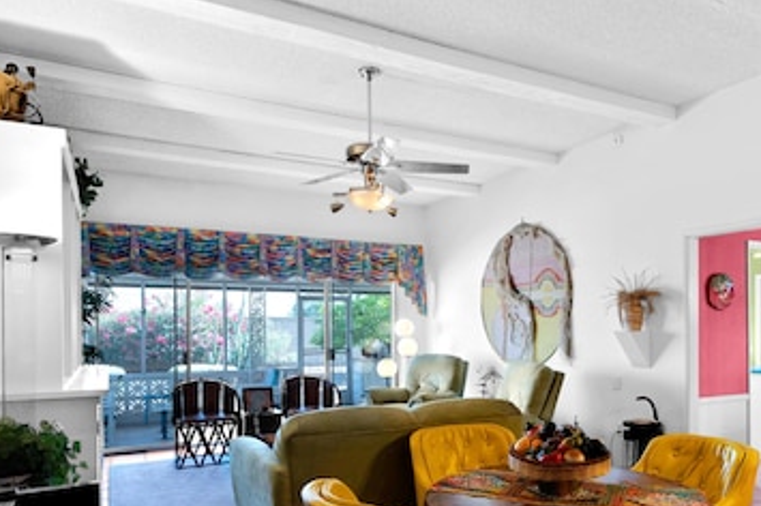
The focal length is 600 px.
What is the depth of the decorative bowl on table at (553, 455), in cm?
233.8
